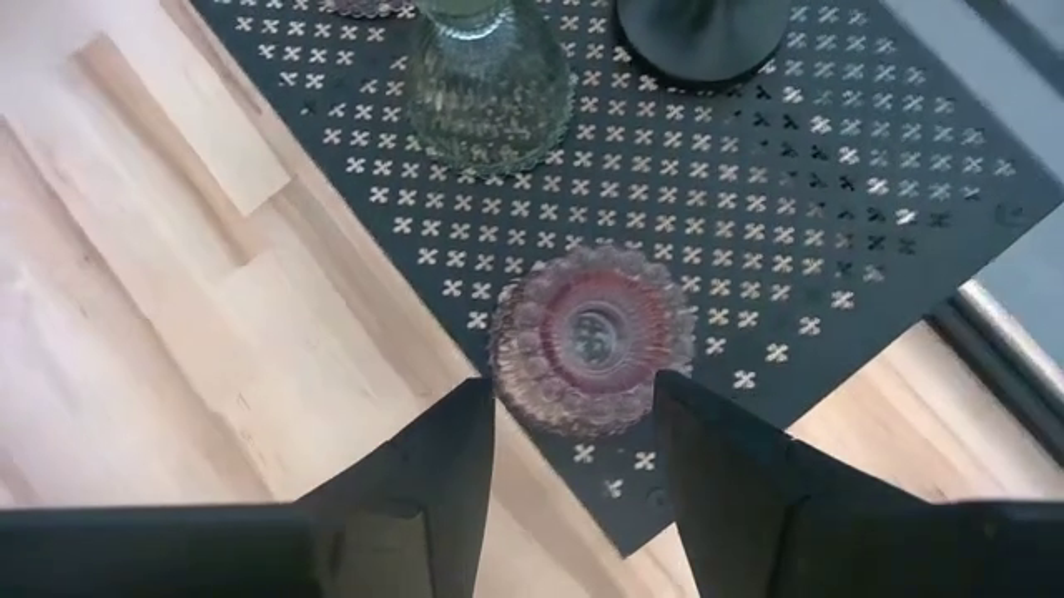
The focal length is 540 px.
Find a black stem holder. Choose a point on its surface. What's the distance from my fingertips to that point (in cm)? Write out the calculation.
Where the fingertips would meet: pixel (580, 394), depth ≈ 10.9 cm
Black stem holder: pixel (699, 34), depth ≈ 20.6 cm
Ahead = object depth - fingertip depth = 20.6 - 10.9 = 9.7 cm
Right of the fingertips ≈ 5.5 cm
Down from the fingertips ≈ -12.1 cm
Total distance = √(ahead² + right² + down²) = √(9.7² + 5.5² + (-12.1)²) = 16.5 cm
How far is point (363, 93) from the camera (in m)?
0.222
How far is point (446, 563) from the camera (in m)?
0.065
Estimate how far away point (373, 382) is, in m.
0.347
